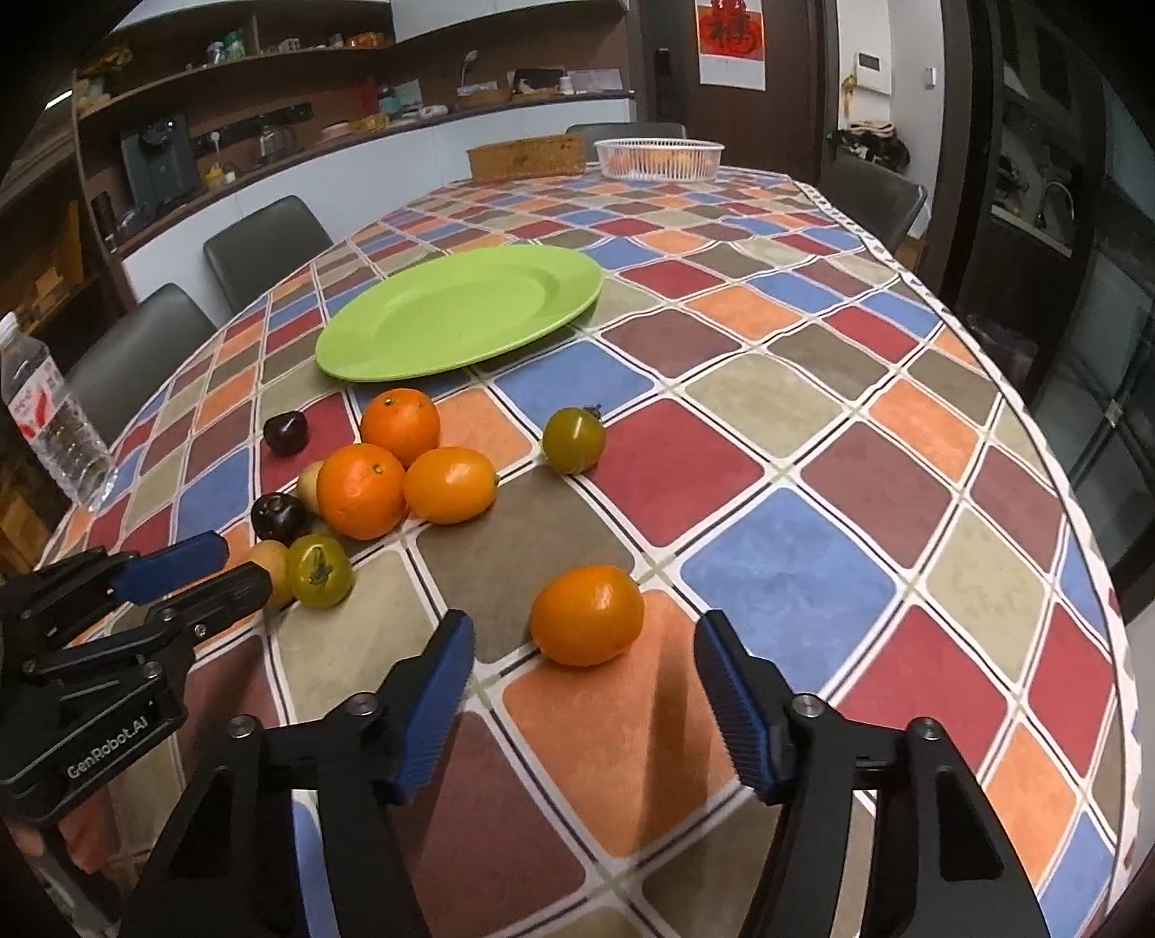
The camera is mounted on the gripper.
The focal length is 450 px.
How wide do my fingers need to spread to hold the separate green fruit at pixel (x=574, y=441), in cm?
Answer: 2.6
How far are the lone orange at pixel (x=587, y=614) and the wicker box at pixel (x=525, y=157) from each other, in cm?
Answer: 99.7
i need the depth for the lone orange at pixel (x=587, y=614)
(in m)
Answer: 0.123
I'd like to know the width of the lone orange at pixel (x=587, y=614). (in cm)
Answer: 3.5
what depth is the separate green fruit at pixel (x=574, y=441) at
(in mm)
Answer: 176
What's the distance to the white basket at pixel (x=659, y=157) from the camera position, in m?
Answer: 0.609
